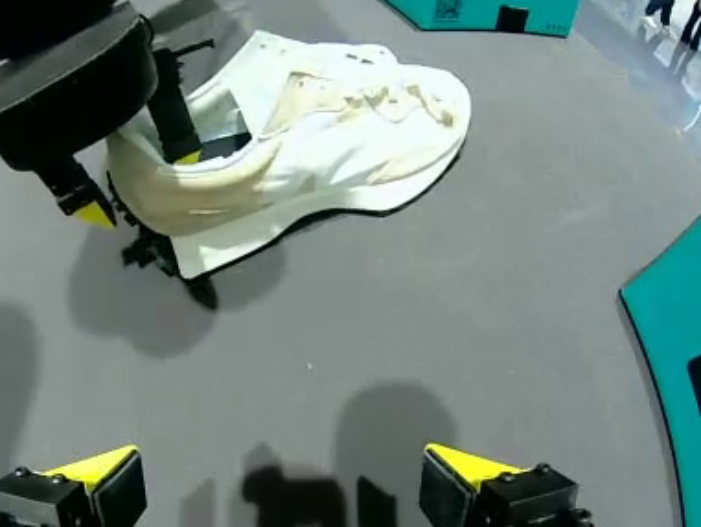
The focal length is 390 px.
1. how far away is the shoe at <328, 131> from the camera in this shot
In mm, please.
233 millimeters
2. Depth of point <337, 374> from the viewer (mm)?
235 millimeters
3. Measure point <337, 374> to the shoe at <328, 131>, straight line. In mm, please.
150 millimeters
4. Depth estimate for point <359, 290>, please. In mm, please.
265 millimeters
